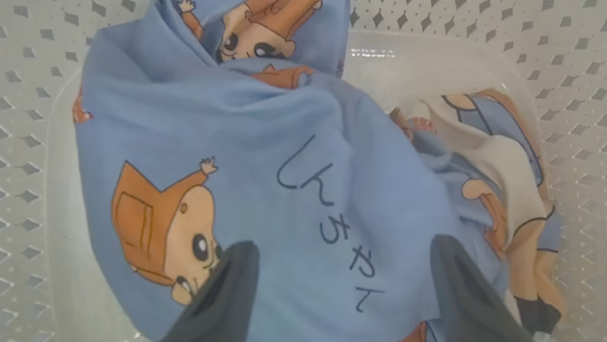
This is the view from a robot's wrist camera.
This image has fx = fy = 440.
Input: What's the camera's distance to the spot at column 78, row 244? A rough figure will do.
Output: 8 inches
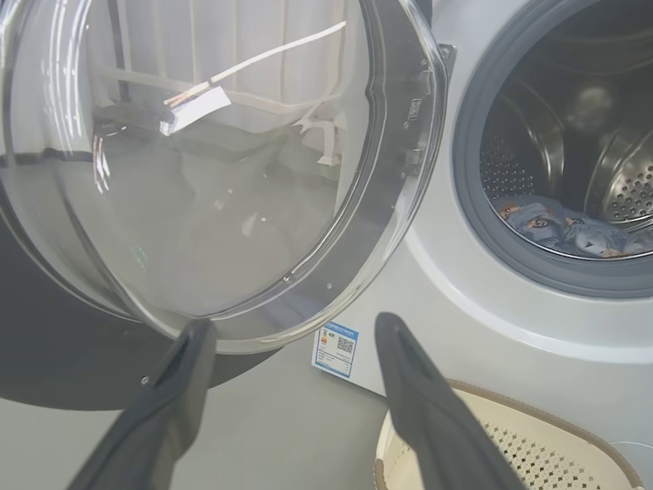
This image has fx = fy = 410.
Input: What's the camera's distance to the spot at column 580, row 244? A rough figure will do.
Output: 21 inches
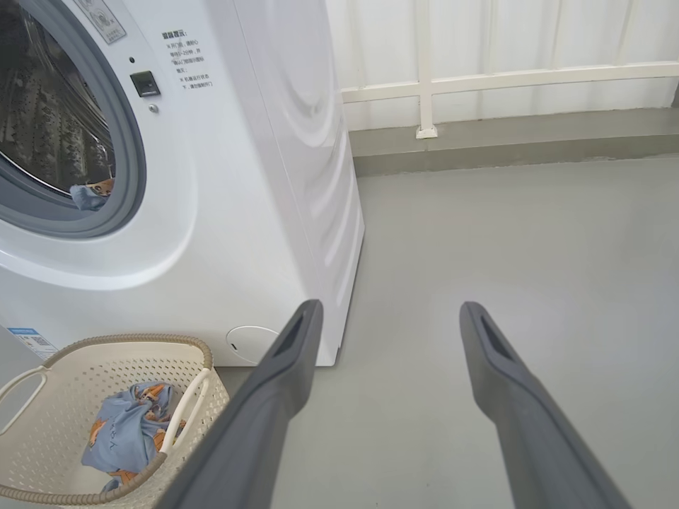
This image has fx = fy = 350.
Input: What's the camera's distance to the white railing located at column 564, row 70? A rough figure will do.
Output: 36 inches
